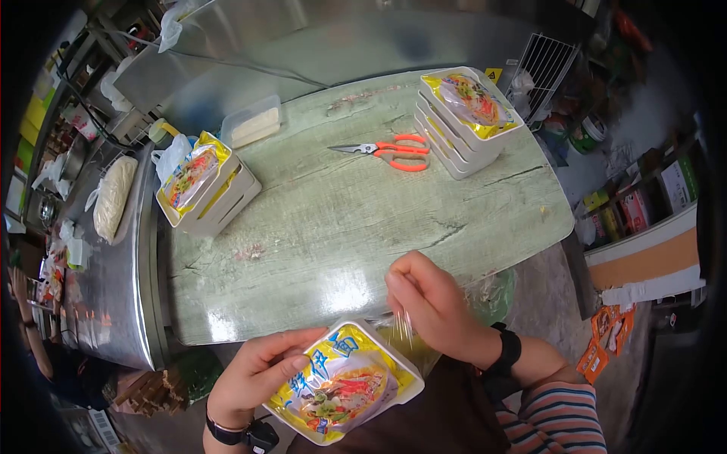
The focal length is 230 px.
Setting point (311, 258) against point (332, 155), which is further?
point (332, 155)

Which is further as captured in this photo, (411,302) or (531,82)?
(531,82)

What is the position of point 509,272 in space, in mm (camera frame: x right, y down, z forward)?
(482, 149, 632)

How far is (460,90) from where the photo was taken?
1.023 feet

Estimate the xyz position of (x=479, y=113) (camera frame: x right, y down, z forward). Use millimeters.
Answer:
(186, -176, 297)

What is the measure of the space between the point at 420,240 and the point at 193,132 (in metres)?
0.630

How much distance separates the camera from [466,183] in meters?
0.421

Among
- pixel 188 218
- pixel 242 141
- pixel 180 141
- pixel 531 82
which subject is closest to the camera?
pixel 188 218

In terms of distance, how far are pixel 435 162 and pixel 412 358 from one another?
0.357m

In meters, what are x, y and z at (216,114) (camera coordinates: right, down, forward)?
(-0.385, -0.301, 0.488)

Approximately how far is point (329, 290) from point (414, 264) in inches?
8.48

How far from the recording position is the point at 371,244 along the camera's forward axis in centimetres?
40.5

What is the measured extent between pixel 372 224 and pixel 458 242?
15.9cm

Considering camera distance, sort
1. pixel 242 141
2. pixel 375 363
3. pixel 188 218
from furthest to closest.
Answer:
pixel 242 141
pixel 188 218
pixel 375 363

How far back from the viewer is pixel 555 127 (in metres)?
1.247

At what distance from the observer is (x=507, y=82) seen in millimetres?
623

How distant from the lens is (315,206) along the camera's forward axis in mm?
434

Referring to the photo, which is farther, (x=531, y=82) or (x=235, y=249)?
(x=531, y=82)

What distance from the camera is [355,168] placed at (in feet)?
1.474

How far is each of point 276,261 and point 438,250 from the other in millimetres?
293

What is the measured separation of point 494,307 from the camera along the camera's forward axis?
25.48 inches

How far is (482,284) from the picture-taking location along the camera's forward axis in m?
0.684

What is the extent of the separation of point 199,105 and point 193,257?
0.403 m
